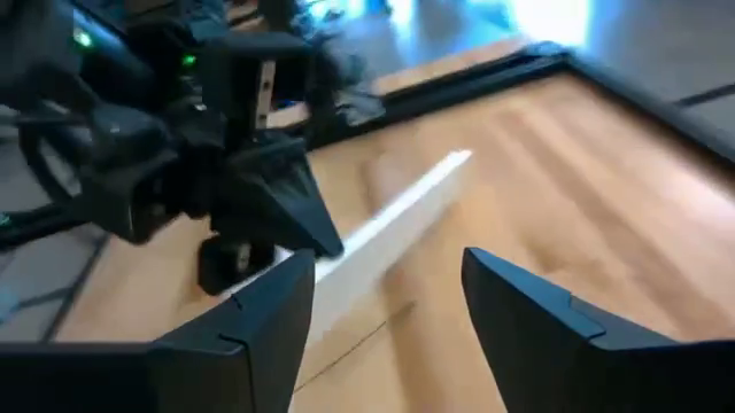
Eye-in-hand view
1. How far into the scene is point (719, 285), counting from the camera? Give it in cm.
~26.8 cm.
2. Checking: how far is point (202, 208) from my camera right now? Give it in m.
~0.234 m.
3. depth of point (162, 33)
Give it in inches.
~9.5 in.
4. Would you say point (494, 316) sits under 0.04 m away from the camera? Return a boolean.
False
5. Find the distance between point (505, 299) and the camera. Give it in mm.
~81 mm.
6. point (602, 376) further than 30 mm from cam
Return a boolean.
True
